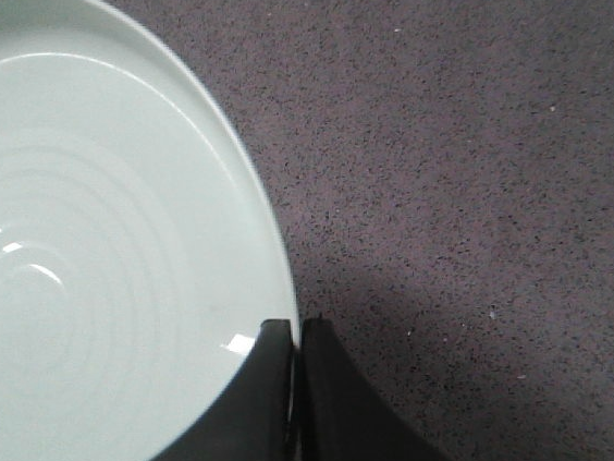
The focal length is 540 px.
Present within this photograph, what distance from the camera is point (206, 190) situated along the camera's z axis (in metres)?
0.150

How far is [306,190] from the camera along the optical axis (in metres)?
0.407

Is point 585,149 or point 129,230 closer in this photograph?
point 129,230

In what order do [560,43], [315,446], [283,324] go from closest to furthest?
[315,446]
[283,324]
[560,43]

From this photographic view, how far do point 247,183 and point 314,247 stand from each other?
0.779ft

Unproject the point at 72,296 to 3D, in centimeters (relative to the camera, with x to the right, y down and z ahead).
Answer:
(-7.0, 2.0, 16.1)

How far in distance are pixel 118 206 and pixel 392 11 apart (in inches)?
15.64

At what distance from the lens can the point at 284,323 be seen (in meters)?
0.113

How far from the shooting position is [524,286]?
1.133ft

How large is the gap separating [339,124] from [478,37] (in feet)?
0.459

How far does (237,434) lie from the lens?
0.240 ft

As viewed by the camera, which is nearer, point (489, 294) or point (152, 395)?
point (152, 395)

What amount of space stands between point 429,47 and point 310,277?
0.227m

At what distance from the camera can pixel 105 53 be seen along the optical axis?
6.10 inches

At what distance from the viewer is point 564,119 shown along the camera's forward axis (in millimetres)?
398

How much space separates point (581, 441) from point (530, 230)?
0.131 meters

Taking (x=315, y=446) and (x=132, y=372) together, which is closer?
(x=315, y=446)

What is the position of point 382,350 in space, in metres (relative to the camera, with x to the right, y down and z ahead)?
(0.048, 0.075, 0.341)

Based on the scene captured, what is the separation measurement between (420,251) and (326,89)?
0.552 ft

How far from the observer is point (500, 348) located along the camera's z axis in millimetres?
331

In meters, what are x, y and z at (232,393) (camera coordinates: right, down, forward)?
(-0.012, 0.026, 0.085)

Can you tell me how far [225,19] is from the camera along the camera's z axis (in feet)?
1.694

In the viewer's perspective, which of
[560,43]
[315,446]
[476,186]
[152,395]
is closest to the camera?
[315,446]
